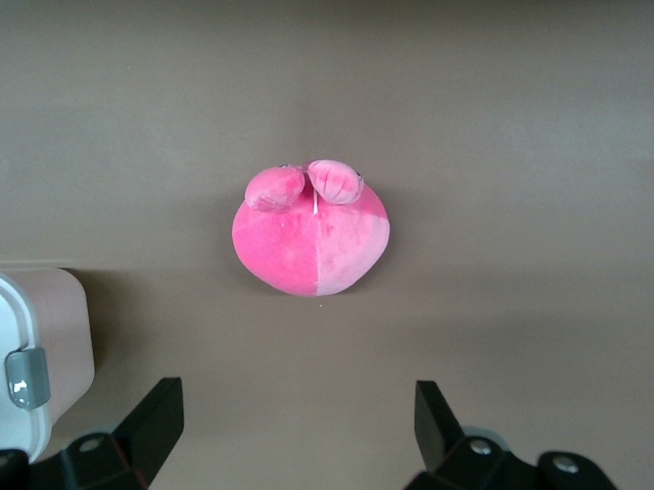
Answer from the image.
Q: From the wrist camera view, how far is the toy at pixel x=312, y=230 from the fingertips in inches? Just the number.
A: 10.1
Q: Give me the fingertip distance to the box at pixel x=46, y=327. In inches, please. Just the number.
A: 16.8
